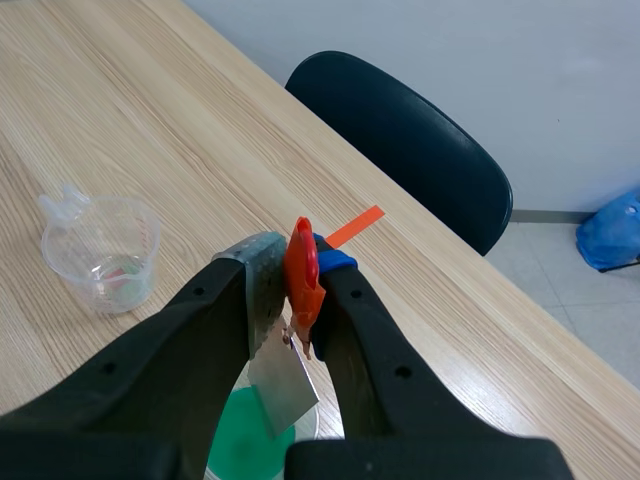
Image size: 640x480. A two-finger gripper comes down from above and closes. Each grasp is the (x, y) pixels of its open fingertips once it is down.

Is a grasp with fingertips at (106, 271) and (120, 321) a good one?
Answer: Yes

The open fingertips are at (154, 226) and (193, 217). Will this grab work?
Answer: No

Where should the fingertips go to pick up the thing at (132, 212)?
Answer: [[136, 259], [178, 252]]

